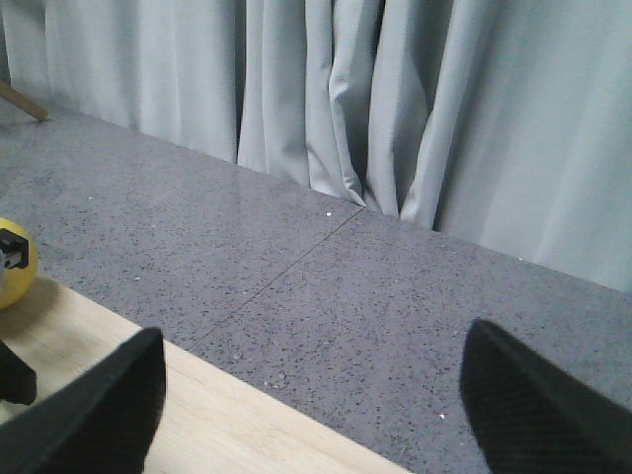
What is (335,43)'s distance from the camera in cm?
51.9

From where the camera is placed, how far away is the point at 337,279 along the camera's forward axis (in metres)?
0.449

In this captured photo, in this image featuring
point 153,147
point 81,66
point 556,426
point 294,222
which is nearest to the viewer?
point 556,426

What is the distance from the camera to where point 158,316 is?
37.8cm

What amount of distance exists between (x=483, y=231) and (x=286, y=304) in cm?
27.0

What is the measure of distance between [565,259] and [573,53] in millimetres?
201

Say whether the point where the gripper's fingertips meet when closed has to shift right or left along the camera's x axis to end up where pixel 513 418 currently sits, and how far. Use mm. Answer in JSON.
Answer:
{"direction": "right", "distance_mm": 35}

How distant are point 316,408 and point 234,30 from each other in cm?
48.9

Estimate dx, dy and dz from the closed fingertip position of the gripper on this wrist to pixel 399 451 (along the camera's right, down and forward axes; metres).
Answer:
(0.047, 0.104, 0.176)

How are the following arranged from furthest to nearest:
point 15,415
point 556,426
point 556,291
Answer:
point 556,291, point 15,415, point 556,426

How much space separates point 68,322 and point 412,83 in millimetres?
383

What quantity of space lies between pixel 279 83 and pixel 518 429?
1.772 ft

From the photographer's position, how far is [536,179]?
503 mm

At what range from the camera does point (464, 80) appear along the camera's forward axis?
18.84 inches

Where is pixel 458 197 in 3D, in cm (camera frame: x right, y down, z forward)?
(16.0, -3.3, 56.0)

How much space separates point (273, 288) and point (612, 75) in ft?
1.147

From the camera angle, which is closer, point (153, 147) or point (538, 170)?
point (538, 170)

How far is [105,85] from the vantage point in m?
0.745

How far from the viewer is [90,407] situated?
0.079 metres

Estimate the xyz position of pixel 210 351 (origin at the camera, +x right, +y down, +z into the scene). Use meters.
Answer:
(-0.079, 0.090, 0.351)

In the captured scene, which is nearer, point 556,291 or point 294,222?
point 556,291

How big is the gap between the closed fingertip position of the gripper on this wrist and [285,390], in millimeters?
223

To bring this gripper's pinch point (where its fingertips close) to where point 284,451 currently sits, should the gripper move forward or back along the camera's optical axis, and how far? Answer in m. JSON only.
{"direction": "forward", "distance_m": 0.147}

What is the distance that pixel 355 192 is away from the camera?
593 mm

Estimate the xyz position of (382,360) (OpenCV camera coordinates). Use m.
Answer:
(0.047, 0.100, 0.361)

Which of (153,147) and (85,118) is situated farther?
(85,118)

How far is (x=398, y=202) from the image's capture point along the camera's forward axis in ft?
1.902
